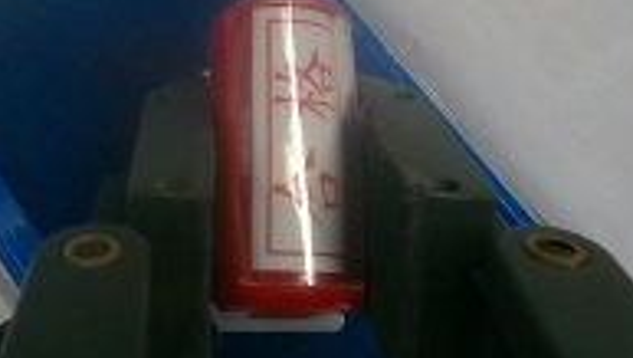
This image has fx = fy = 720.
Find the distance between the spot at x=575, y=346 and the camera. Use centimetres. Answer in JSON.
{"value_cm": 6.2}
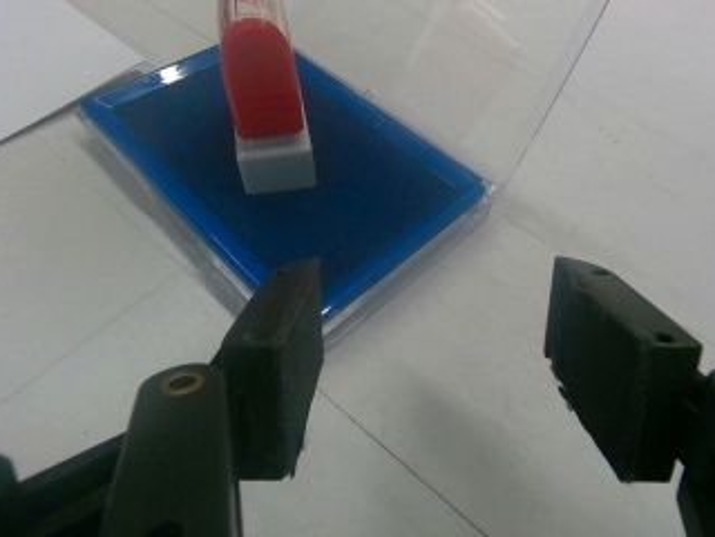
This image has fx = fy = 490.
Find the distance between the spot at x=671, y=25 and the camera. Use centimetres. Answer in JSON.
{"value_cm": 25.5}
